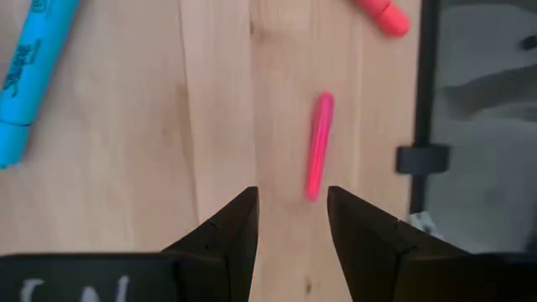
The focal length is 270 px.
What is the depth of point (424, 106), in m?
0.26
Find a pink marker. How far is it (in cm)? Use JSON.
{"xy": [325, 105], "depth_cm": 21.8}
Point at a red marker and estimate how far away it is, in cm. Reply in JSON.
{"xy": [388, 16], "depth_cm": 21.1}
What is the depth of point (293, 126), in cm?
22.0
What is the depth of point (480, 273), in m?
0.04
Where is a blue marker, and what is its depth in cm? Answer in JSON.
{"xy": [51, 13], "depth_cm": 14.8}
